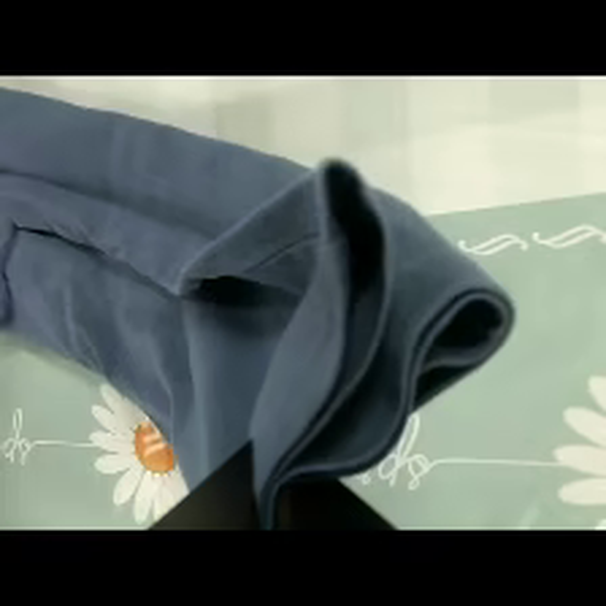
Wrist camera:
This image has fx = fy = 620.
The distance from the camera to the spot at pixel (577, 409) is 31.6 centimetres.
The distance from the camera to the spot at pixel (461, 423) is 34.4 centimetres.
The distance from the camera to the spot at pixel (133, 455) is 42.6 centimetres.
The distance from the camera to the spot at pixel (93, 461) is 44.1 centimetres.
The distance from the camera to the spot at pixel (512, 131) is 30.5 centimetres.
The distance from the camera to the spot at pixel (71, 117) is 39.3 centimetres.
